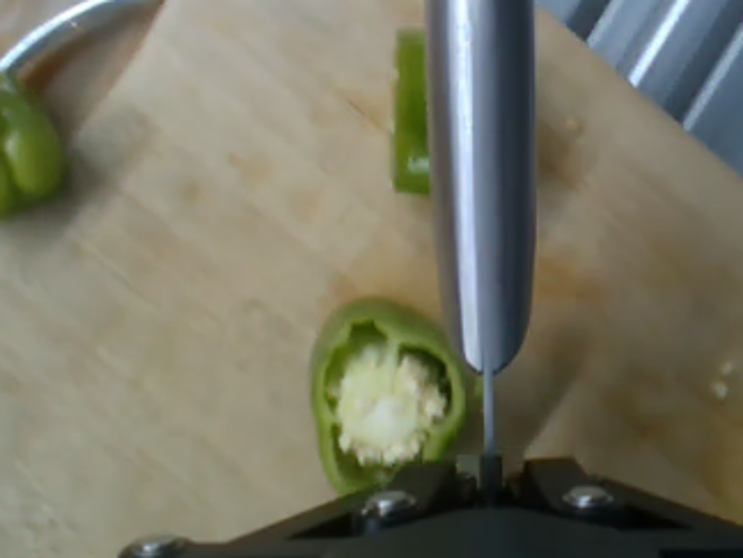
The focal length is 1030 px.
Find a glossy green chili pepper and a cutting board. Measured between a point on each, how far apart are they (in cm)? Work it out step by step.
Glossy green chili pepper: at (407, 141), depth ≈ 28.9 cm
Cutting board: at (67, 416), depth ≈ 28.7 cm
Offset across the image ≈ 12.0 cm
Depth offset = 28.9 − 28.7 = 0.2 cm
Straight-line distance = √(offset across the image² + depth offset²) = √(12.0² + 0.2²) = 12.0 cm
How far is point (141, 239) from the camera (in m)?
0.288
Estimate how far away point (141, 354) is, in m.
0.288
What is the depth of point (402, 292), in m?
0.296
